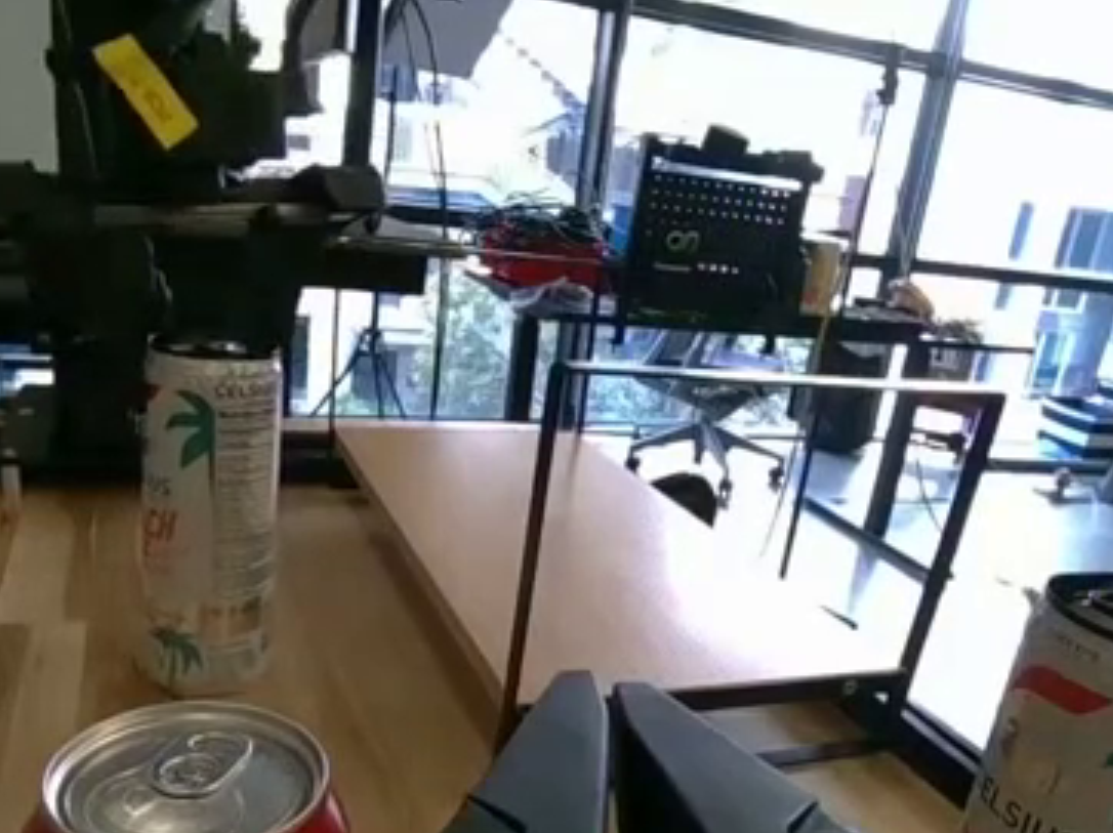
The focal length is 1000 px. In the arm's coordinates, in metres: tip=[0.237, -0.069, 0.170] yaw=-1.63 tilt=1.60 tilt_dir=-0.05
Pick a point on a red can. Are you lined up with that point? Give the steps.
Red can: at (195, 819)
Where the gripper would land if lowered vertically: below the picture
Gap right in the picture ≈ -0.067 m
Gap up in the picture ≈ 0.060 m
Picture right, in the arm's axes = (cos(yaw), sin(yaw)) = (cos(-1.63), sin(-1.63)) = (-0.059, -0.998)
Picture up, in the arm's axes = (-sin(yaw), cos(yaw)) = (0.998, -0.059)
Move = gap right × picture right + gap up × picture up = -0.067 × (-0.059, -0.998) + 0.060 × (0.998, -0.059) = (0.064, 0.063) m
Goal = tip + move = (0.237, -0.069) + (0.064, 0.063) = (0.301, -0.006) m
Distance to move = √(0.064² + 0.063²) = 0.090 m
Lined up (within 0.02 m)? 0.090 ≥ 0.02, so no
